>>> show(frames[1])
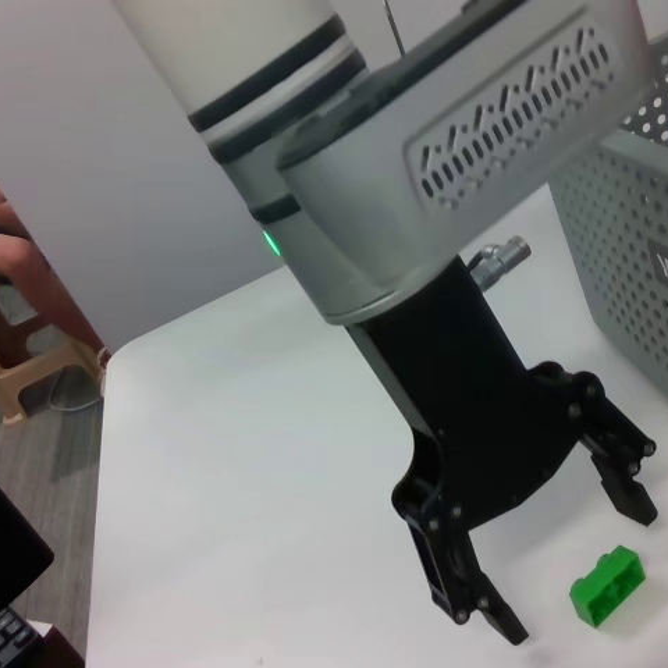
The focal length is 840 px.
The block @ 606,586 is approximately 1.8 cm in width.
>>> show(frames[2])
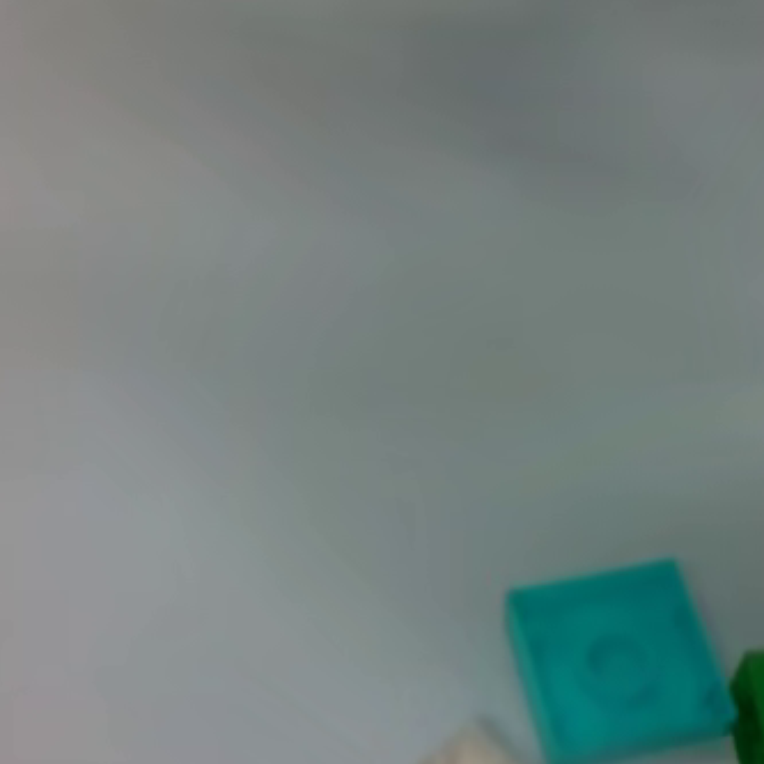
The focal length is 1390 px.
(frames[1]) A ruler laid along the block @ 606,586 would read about 3.4 cm.
